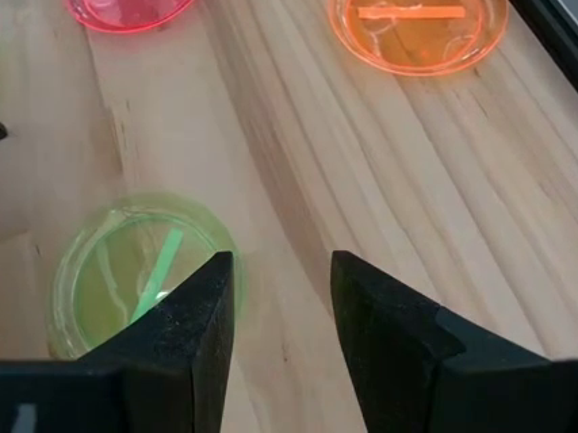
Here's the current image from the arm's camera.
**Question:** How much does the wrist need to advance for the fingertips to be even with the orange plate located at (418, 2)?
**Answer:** For the fingertips to be even with the orange plate located at (418, 2), the arm must advance 361 millimetres.

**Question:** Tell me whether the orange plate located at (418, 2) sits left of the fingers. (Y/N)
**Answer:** N

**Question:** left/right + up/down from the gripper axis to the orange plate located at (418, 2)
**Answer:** To center the orange plate located at (418, 2) on the tool axis, the gripper moves 155 millimetres right and 80 millimetres up.

